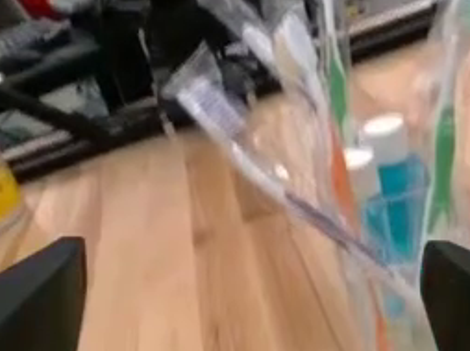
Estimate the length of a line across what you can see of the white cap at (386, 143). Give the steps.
True size ≈ 2.6 cm
Endpoints: (380, 117), (391, 162)
Size in the image = √((391 - 380)² + (162 - 117)²) = 46 px
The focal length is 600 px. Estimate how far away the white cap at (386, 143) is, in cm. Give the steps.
Depth = focal length × true size / size in the image = 600 × 2.6 / 46 = 33.9 cm
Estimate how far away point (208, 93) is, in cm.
28.0
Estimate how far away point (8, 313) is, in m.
0.074
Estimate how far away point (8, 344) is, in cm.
7.3
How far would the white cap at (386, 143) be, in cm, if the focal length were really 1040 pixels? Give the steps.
Depth = focal length × true size / size in the image = 1040 × 2.6 / 46 = 58.8 cm
